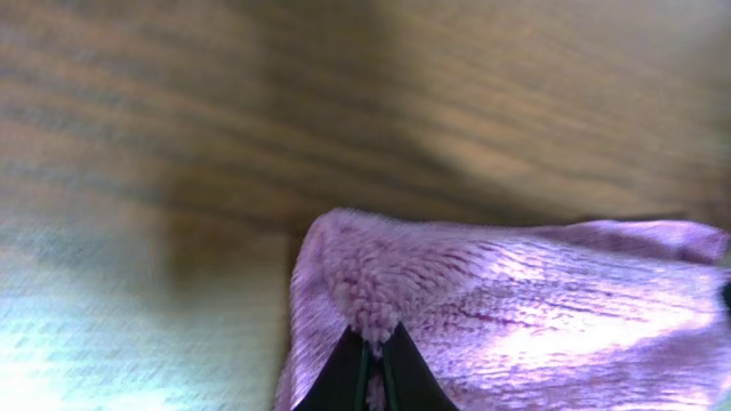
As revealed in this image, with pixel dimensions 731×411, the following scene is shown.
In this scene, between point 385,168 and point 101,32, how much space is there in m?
0.100

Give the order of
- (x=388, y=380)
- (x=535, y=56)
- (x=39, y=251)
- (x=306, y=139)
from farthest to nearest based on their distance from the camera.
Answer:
(x=535, y=56), (x=306, y=139), (x=39, y=251), (x=388, y=380)

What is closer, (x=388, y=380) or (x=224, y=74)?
(x=388, y=380)

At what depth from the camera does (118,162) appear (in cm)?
10.8

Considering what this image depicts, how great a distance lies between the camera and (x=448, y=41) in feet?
0.524

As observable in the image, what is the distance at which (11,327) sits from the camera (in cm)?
9.9

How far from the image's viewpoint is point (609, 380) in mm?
193

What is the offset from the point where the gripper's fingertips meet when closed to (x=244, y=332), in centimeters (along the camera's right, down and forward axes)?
(-4.2, 1.0, 3.2)

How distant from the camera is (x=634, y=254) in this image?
0.208m

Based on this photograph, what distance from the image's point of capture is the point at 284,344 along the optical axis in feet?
0.440

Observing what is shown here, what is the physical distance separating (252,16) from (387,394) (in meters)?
0.120

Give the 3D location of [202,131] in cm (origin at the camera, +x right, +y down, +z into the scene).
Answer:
(-5.3, -2.4, 11.8)

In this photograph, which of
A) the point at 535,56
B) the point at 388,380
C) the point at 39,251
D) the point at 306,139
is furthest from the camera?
the point at 535,56

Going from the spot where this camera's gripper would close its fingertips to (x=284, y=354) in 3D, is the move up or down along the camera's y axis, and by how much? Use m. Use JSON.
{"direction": "down", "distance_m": 0.020}

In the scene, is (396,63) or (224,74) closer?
(224,74)

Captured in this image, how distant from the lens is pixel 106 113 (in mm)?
106

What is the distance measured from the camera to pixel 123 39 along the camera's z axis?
0.107m

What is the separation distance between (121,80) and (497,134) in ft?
0.491

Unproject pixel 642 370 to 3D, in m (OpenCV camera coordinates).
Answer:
(0.150, 0.090, 0.201)

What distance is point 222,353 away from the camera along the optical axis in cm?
12.4

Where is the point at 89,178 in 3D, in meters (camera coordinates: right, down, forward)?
(-0.080, -0.008, 0.105)

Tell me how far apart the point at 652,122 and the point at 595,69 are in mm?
67

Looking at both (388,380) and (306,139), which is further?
(306,139)

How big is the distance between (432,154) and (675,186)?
20.9cm

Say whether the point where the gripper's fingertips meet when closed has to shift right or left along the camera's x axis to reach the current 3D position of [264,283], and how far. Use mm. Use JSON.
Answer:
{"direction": "left", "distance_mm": 35}

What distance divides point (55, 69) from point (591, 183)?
0.241 meters

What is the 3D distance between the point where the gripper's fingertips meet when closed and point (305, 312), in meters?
0.042
